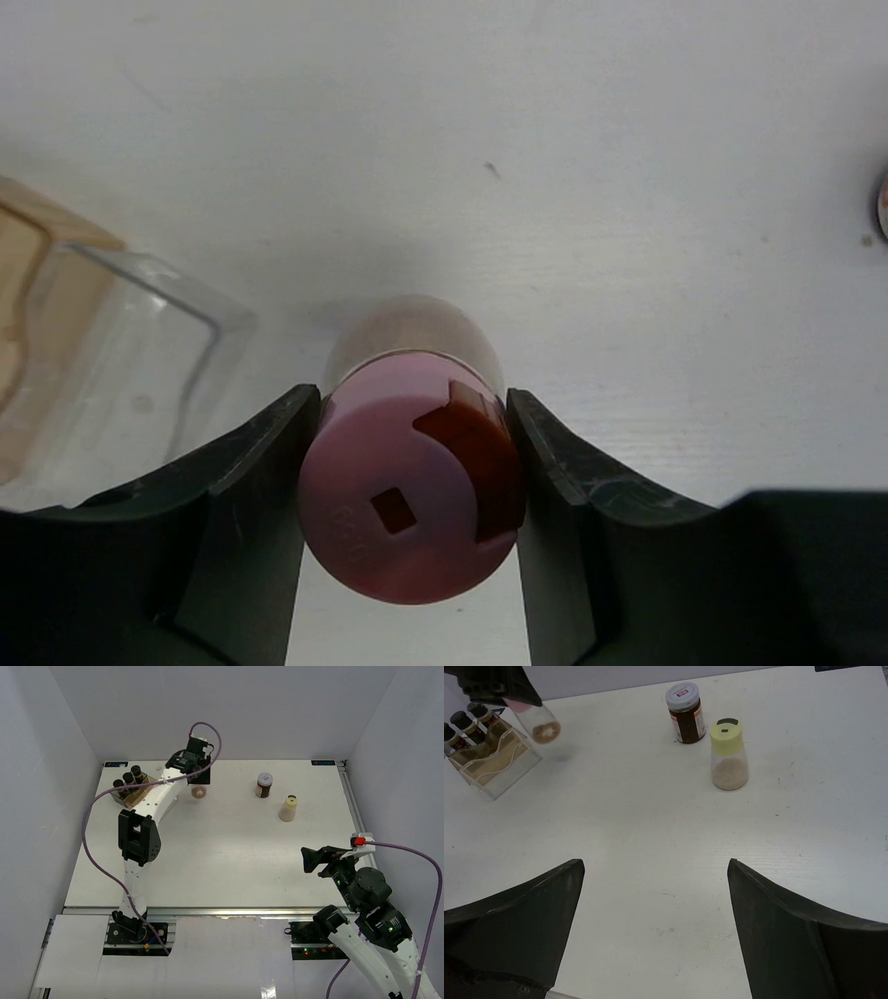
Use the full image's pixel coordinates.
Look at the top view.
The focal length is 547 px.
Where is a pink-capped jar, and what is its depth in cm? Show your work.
Location: (411, 500)
Opposite edges: (300, 473), (507, 430)
Size in the image = sqrt((507 - 300)^2 + (473 - 430)^2) = 211 px
Actual size: about 4.2 cm
Distance from the camera = focal length * actual size / size in the image = 547 * 4.2 / 211 = 10.9 cm
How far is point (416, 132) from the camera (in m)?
0.291
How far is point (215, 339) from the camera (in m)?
0.303
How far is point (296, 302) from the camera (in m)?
0.302
